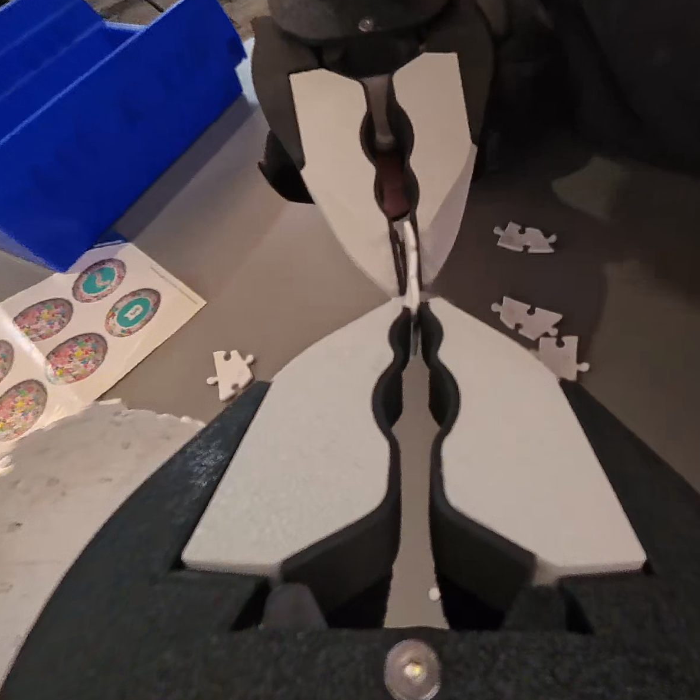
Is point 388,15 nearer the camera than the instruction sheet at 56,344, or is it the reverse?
Closer: point 388,15

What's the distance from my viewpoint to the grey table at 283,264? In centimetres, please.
Its depth is about 38.2cm.

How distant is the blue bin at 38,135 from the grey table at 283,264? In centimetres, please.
19.6cm or so.

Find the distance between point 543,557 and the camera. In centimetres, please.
Point 543,557 sits about 6.1cm away.

